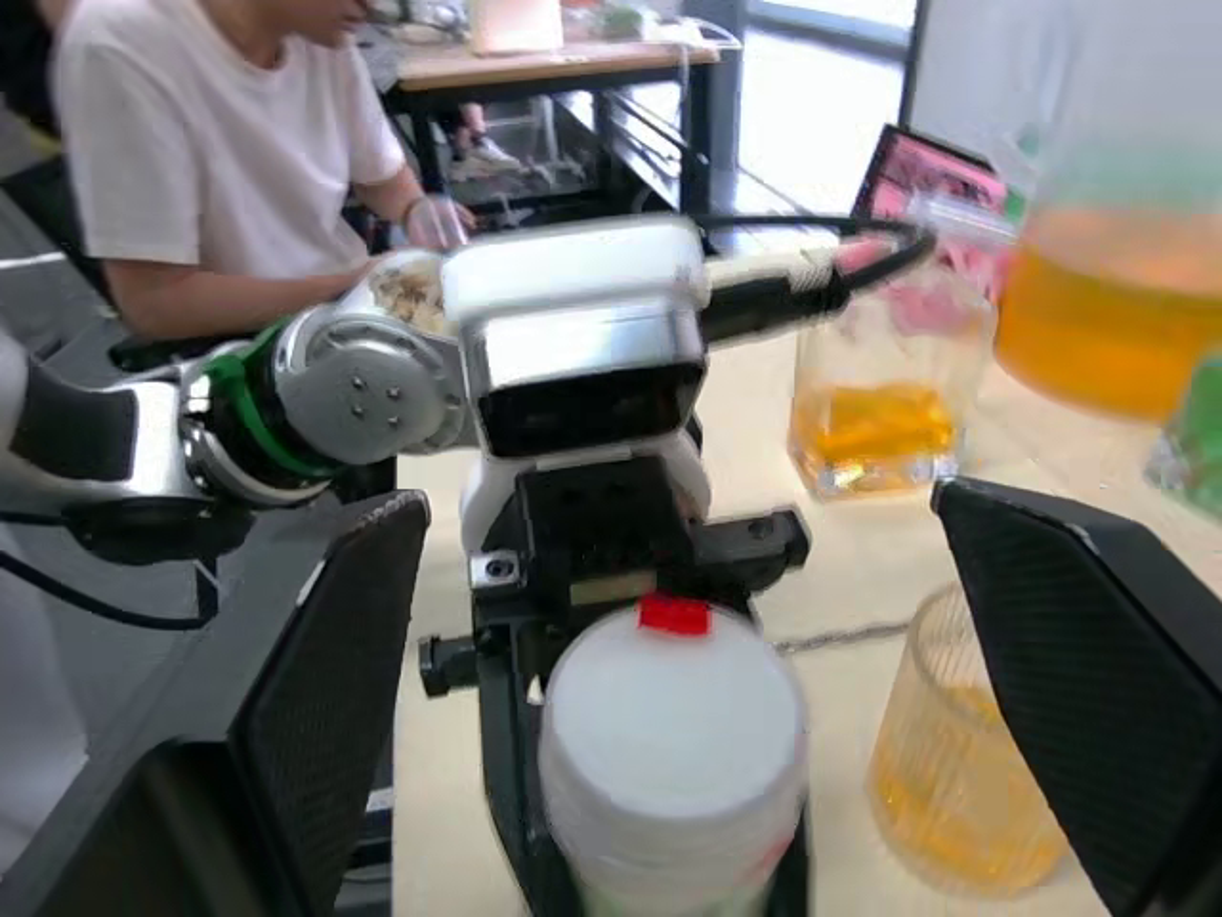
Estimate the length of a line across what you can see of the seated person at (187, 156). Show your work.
True size ~ 38.6 cm
Edges: (77, 204), (370, 77)
Apparent size = sqrt((370 - 77)**2 + (204 - 77)**2) = 319 px
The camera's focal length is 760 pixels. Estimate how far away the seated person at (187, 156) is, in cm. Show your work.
Depth = focal length * true size / apparent size = 760 * 38.6 / 319 = 92.0 cm
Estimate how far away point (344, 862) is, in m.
0.073
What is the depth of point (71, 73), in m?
0.732
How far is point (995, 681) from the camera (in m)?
0.091
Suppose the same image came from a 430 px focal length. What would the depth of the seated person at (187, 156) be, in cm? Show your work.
Depth = focal length * true size / apparent size = 430 * 38.6 / 319 = 52.0 cm
